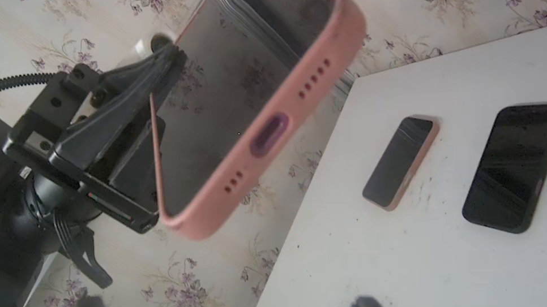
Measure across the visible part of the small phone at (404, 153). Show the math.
Actual span ≈ 14.9 cm
Opposite edges: (376, 204), (424, 118)
Apparent span = √((424 − 376)² + (204 − 118)²) = 98 px
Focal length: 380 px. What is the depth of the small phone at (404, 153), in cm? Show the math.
Distance from the camera = focal length × actual span / apparent span = 380 × 14.9 / 98 = 57.8 cm
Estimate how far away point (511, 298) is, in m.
0.38
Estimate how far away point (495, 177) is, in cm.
45.4
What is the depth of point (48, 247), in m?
0.28
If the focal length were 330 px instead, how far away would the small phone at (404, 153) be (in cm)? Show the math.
Distance from the camera = focal length × actual span / apparent span = 330 × 14.9 / 98 = 50.2 cm
